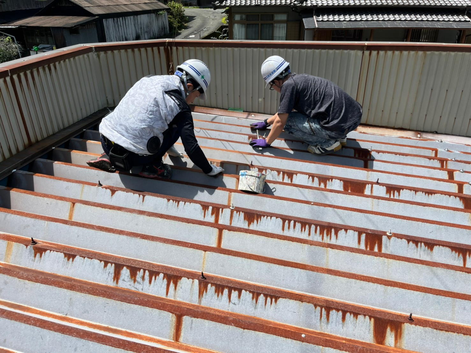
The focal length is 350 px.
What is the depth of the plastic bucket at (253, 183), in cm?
330.9
